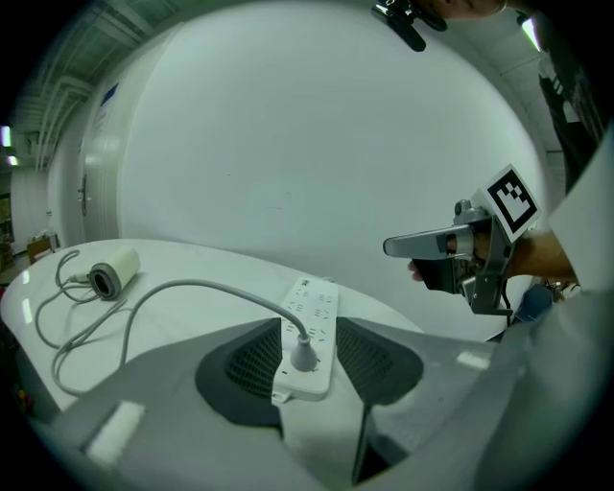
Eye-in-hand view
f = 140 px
In the real scene, the point at 218,318 and the plug at 305,357 are separated by 15.5 centimeters, point to point.
From the lens, the point at 267,298 is about 26.8 centimeters away.
Relative to the plug at 305,357, the point at 201,152 is further back by 24.5 centimeters.
The range from the camera to the point at 214,147 is 36.6 centimeters.
Along the camera's viewing axis, the point at 304,206 is 42.7 centimeters out.
The estimated depth of the point at 352,285 from the camera is 49.7 centimeters.
